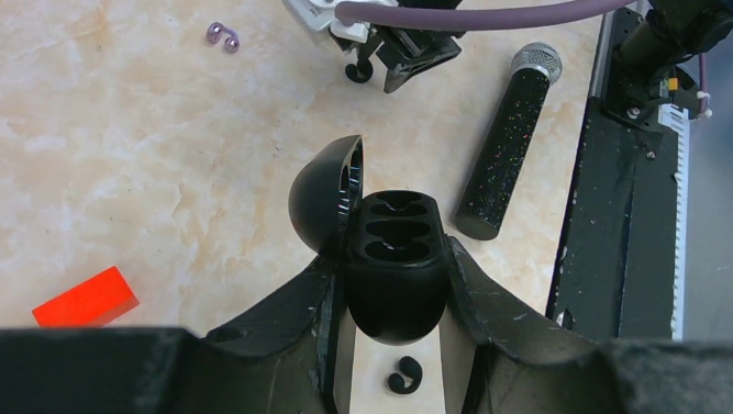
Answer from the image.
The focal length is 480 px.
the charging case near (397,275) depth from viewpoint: 0.103 m
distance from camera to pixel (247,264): 0.361 m
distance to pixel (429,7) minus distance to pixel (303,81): -0.118 m
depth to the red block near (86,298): 0.305 m
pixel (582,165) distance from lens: 0.475 m
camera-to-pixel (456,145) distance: 0.451 m
